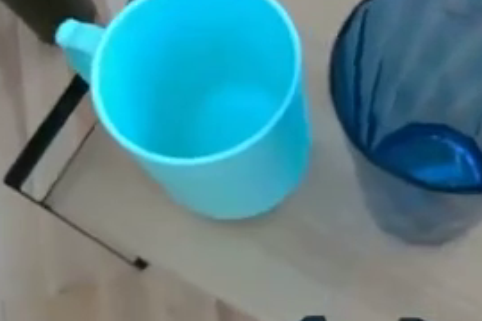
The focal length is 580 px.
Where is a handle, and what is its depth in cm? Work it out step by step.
Position in the image: (79, 36)
Endpoints: (71, 64), (82, 21)
Size in pixels = √((82 − 71)² + (64 − 21)²) = 44 px
True size ≈ 2.0 cm
Distance = focal length × true size / size in pixels = 580 × 2.0 / 44 = 26.4 cm
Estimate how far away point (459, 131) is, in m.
0.291
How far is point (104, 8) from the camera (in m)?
0.533
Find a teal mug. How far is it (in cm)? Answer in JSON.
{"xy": [190, 66], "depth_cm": 28.4}
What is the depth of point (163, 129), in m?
0.287
